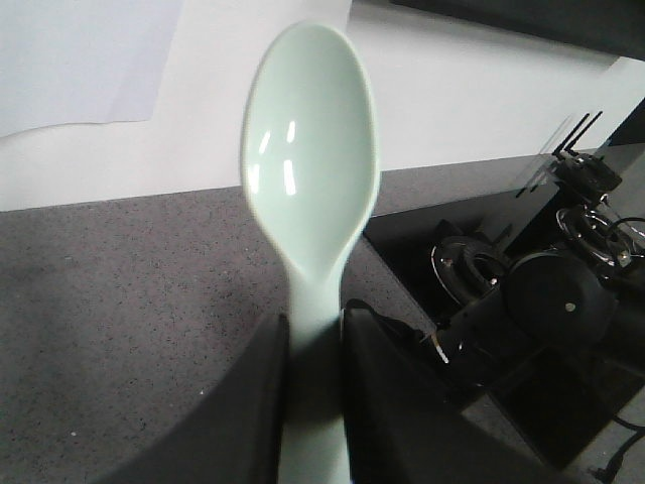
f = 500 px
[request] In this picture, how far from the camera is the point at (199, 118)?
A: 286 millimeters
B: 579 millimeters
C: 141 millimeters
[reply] B
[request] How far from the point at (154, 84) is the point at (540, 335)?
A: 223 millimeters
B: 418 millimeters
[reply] B
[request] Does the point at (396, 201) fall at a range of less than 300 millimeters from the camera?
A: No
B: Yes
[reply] A
